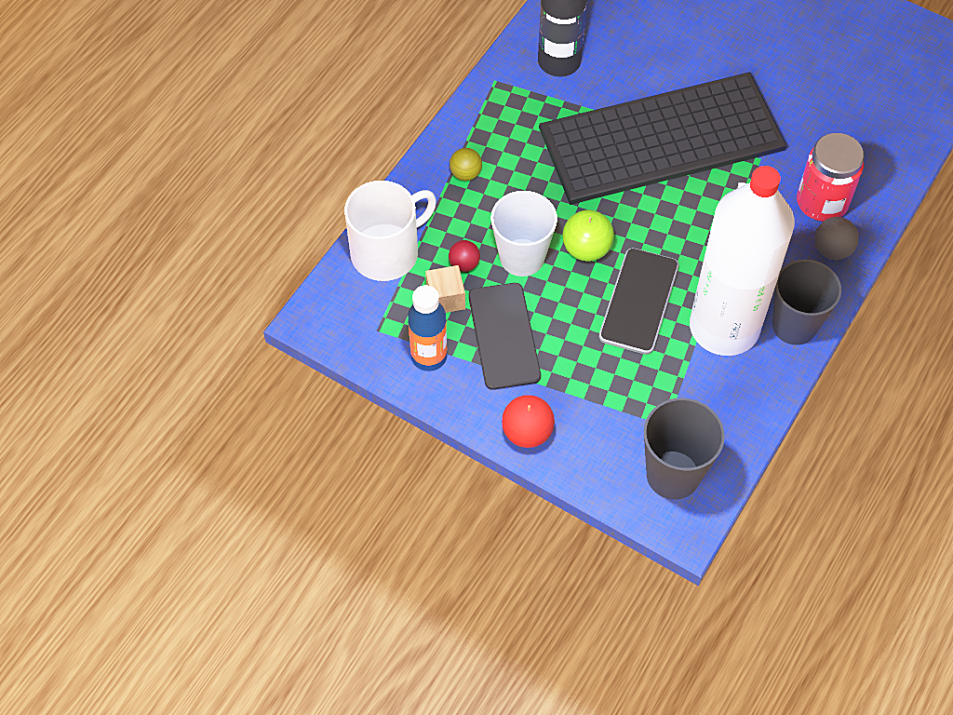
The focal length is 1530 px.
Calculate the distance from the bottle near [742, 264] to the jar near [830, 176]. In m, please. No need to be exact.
0.3m
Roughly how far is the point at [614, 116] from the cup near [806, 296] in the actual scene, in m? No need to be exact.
0.4m
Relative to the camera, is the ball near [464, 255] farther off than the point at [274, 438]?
no
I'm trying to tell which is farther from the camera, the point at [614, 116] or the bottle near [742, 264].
the point at [614, 116]
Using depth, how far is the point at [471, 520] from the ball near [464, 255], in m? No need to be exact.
0.8m
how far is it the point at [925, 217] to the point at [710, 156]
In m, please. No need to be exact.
1.1m
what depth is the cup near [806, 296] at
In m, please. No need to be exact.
1.9m
